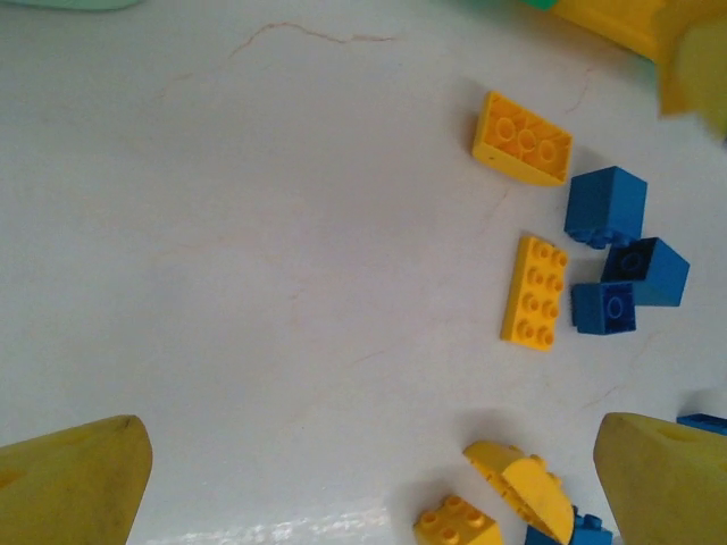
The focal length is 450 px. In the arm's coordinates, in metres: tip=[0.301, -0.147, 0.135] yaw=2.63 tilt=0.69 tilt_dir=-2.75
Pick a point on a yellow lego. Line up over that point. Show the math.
Yellow lego: at (520, 144)
Where the gripper would land: (249, 369)
Error right in the image ≈ 0.144 m
Error up in the image ≈ 0.116 m
Image right, in the arm's axes = (cos(yaw), sin(yaw)) = (cos(2.63), sin(2.63)) = (-0.872, 0.490)
Image up, in the arm's axes = (-sin(yaw), cos(yaw)) = (-0.490, -0.872)
Move = error right × image right + error up × image up = 0.144 × (-0.872, 0.490) + 0.116 × (-0.490, -0.872) = (-0.182, -0.031) m
Target = tip + move = (0.301, -0.147) + (-0.182, -0.031) = (0.119, -0.178) m
Length of the move = √((-0.182)² + (-0.031)²) = 0.185 m
Lined up already (within 0.02 m)? 0.185 ≥ 0.02, so no
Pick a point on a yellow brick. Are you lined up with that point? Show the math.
Yellow brick: at (528, 324)
Where the gripper would land: (249, 369)
Error right in the image ≈ 0.155 m
Error up in the image ≈ 0.016 m
Image right, in the arm's axes = (cos(yaw), sin(yaw)) = (cos(2.63), sin(2.63)) = (-0.872, 0.490)
Image up, in the arm's axes = (-sin(yaw), cos(yaw)) = (-0.490, -0.872)
Move = error right × image right + error up × image up = 0.155 × (-0.872, 0.490) + 0.016 × (-0.490, -0.872) = (-0.143, 0.062) m
Target = tip + move = (0.301, -0.147) + (-0.143, 0.062) = (0.158, -0.085) m
Length of the move = √((-0.143)² + 0.062²) = 0.156 m
Lined up (within 0.02 m)? 0.156 ≥ 0.02, so no
